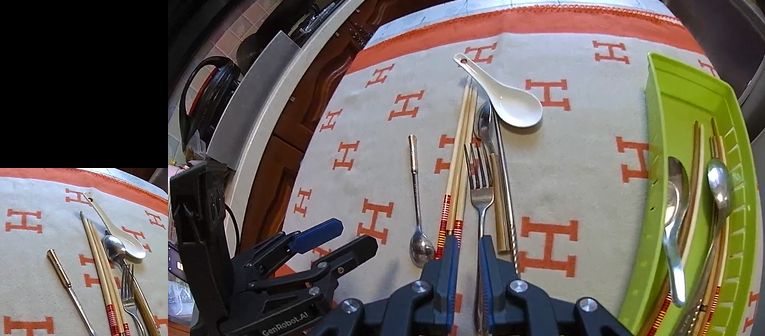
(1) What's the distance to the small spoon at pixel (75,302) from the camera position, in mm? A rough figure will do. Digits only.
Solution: 175
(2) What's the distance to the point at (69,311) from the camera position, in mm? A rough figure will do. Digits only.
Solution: 166
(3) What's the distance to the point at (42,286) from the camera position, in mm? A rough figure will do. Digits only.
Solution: 173
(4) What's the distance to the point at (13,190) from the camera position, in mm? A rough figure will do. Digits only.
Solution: 259
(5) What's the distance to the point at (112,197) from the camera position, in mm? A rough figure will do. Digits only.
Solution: 350
